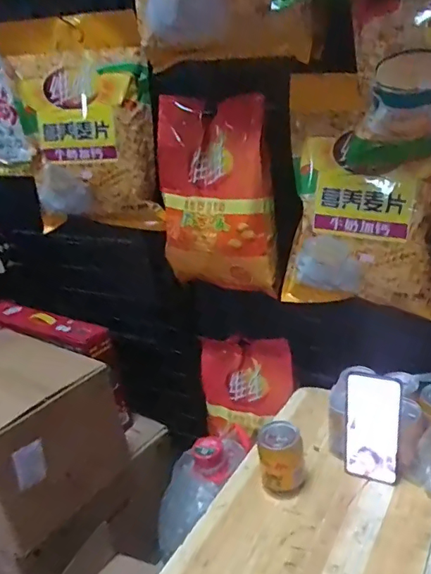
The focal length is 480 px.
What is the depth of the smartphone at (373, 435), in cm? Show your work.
Edges: (375, 375), (368, 479)
Actual size parallel to the image plane ≈ 14.9 cm
Size in pixels = √((375 - 368)² + (479 - 375)²) = 104 px
Depth = focal length × actual size / size in pixels = 480 × 14.9 / 104 = 68.8 cm
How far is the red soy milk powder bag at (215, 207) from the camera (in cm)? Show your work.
Edges: (228, 97), (241, 291)
Actual size parallel to the image plane ≈ 35.4 cm
Size in pixels = √((241 - 228)² + (291 - 97)²) = 194 px
Depth = focal length × actual size / size in pixels = 480 × 35.4 / 194 = 87.6 cm
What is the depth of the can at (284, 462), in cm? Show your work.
Edges: (276, 420), (286, 495)
Actual size parallel to the image plane ≈ 10.9 cm
Size in pixels = √((286 - 276)² + (495 - 420)²) = 76 px
Depth = focal length × actual size / size in pixels = 480 × 10.9 / 76 = 68.8 cm
